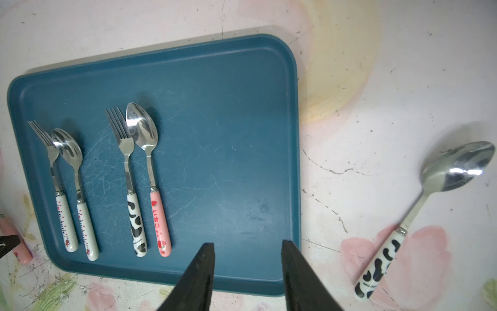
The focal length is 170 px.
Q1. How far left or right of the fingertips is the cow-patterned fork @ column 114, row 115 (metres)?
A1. left 0.167 metres

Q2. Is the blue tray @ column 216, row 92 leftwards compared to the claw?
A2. yes

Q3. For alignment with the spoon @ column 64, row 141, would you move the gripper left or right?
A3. left

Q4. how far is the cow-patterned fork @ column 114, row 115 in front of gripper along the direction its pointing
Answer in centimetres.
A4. 15.1 centimetres

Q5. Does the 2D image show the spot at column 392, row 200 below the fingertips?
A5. no

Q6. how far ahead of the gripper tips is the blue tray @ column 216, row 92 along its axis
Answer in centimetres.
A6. 13.8 centimetres

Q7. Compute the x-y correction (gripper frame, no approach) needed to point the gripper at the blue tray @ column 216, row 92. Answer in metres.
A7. left 0.035 metres, then up 0.057 metres

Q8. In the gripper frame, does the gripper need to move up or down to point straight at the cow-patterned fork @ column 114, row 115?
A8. up

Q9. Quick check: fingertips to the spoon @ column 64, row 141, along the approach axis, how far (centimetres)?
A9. 14.5 centimetres

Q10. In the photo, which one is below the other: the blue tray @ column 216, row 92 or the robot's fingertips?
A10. the robot's fingertips

